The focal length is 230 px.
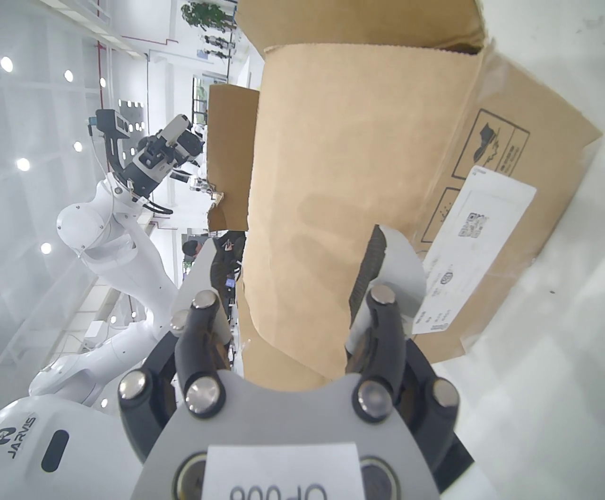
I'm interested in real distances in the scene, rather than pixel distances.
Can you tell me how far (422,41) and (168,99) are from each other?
7787mm

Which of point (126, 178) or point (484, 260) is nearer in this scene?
point (484, 260)

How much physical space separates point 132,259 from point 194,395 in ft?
1.490

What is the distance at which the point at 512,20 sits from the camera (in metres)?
0.203

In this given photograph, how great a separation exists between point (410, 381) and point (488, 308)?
189mm

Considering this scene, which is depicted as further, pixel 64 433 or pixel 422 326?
pixel 64 433

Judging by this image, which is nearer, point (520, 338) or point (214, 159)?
point (520, 338)

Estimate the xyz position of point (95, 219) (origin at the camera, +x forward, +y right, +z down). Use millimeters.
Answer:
(346, -317, -33)

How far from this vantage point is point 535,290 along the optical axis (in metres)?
0.182

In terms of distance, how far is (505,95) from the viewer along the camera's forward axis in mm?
97

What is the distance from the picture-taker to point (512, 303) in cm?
19.8

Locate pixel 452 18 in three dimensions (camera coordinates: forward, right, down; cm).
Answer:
(8.8, 7.0, -9.8)

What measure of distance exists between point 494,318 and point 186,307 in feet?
0.915

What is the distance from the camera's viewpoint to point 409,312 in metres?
0.089

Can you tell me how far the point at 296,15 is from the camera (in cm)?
17.1

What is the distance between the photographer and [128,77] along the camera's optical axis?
5.689 m

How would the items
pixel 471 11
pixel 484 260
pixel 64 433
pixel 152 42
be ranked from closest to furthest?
pixel 471 11 → pixel 484 260 → pixel 64 433 → pixel 152 42

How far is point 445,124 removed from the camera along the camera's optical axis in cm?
10.4

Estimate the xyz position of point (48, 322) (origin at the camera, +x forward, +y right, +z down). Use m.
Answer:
(4.600, -5.463, 1.828)

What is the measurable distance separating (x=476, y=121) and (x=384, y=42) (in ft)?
0.250

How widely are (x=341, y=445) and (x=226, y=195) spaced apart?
1.237 ft

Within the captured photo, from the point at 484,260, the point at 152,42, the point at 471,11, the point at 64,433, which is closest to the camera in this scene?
the point at 471,11

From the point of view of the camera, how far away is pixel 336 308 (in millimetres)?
164
